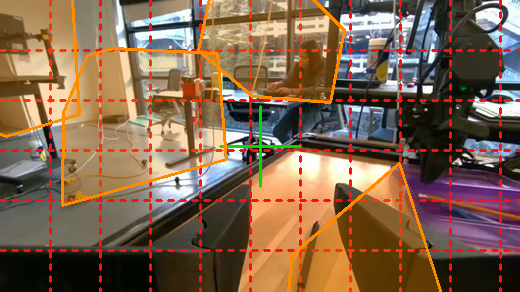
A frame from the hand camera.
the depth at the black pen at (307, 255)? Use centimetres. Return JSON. {"value_cm": 35.6}
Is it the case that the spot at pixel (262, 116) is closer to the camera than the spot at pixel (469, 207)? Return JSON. {"value": false}
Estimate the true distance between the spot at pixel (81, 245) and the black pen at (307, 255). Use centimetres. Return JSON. {"value_cm": 161.2}
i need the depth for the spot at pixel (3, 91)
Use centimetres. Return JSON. {"value_cm": 195.3}
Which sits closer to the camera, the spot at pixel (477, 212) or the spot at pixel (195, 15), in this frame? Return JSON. {"value": "spot at pixel (477, 212)"}
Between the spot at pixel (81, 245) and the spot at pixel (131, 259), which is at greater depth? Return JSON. {"value": "spot at pixel (81, 245)"}
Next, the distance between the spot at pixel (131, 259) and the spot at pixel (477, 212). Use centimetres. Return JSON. {"value_cm": 57.2}
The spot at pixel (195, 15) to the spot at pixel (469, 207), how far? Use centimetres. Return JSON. {"value_cm": 338.5}
